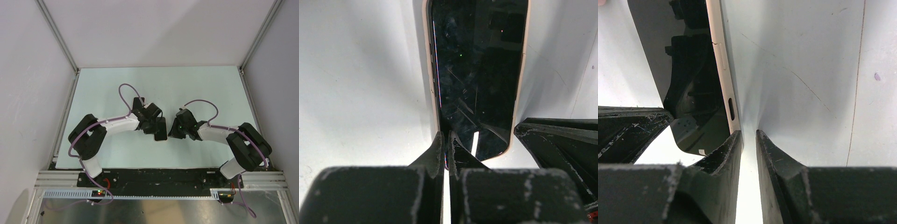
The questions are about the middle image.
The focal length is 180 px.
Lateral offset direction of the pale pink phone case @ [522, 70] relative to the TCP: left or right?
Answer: Right, as far as I can tell.
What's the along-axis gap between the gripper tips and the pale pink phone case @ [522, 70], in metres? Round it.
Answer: 0.04 m forward.
